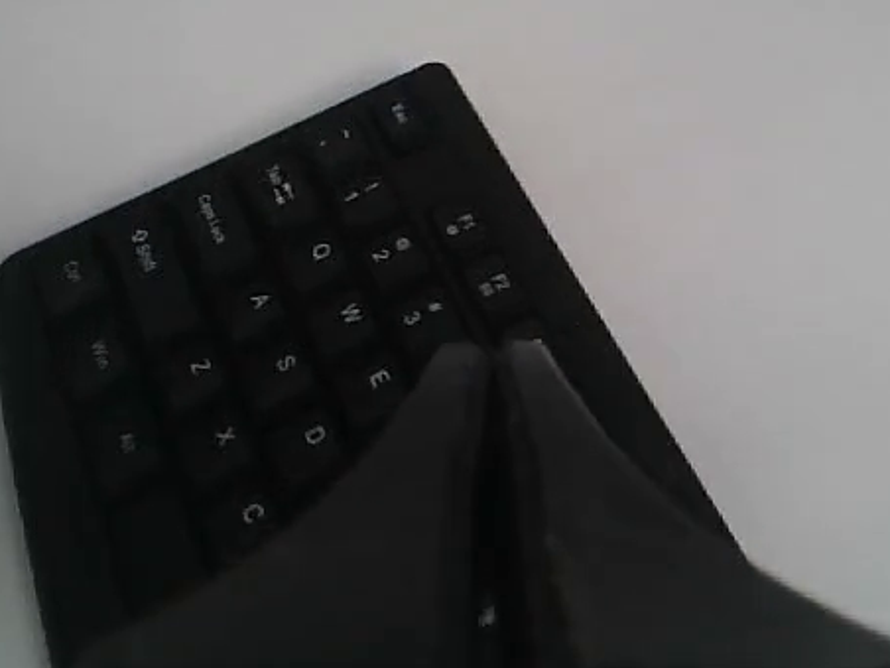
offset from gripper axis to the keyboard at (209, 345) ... 6.8 cm left, then 4.9 cm down
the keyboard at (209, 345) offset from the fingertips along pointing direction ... 11.8 cm
